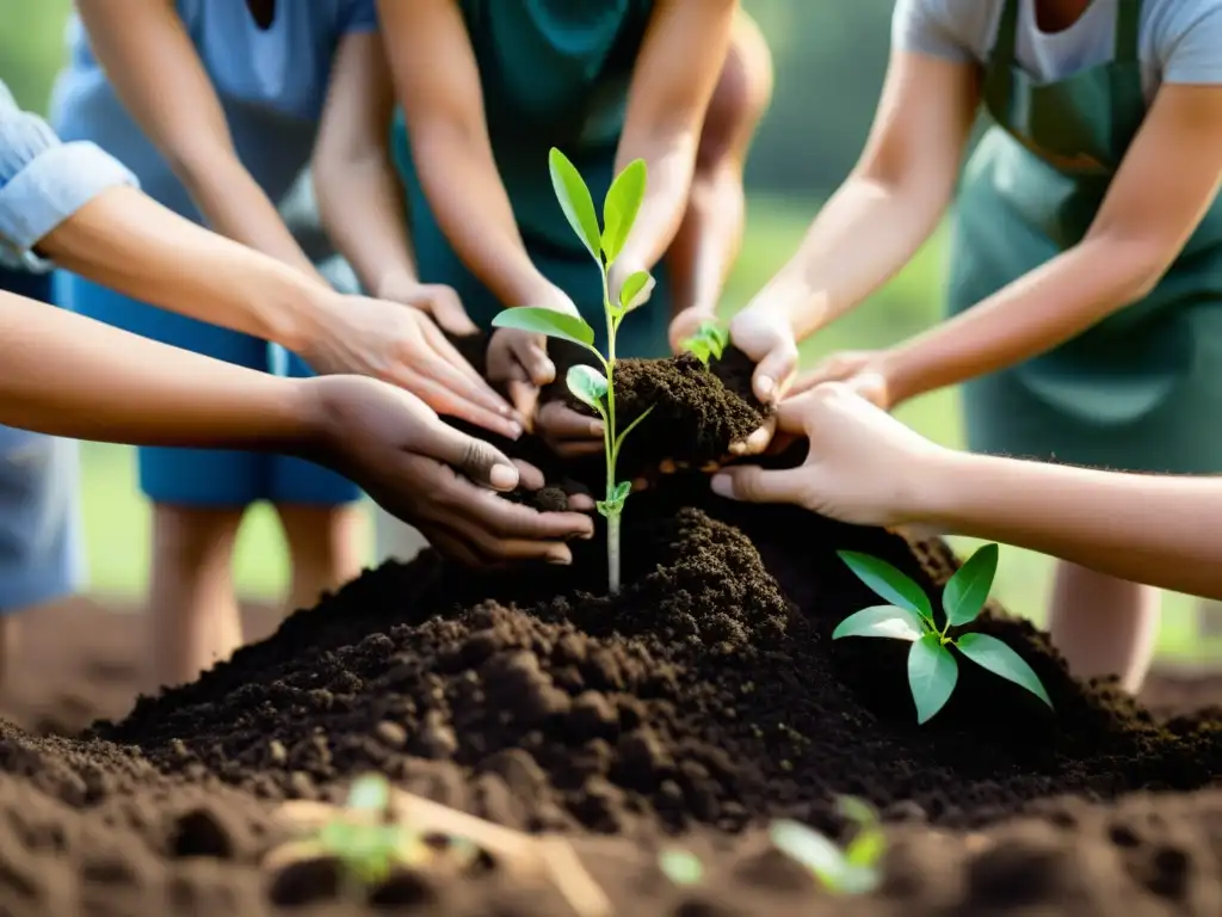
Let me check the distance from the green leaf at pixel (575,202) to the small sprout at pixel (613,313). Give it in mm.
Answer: Approx. 66 millimetres.
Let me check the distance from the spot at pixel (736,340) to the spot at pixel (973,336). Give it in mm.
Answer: Approx. 158 millimetres.
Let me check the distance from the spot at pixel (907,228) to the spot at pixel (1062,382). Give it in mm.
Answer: Approx. 226 millimetres.
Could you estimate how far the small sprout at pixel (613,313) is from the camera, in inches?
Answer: Approx. 39.7 inches.
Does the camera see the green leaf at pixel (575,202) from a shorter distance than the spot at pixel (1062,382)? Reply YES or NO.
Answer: YES.
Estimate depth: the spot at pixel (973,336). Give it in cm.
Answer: Approx. 117.6 centimetres.
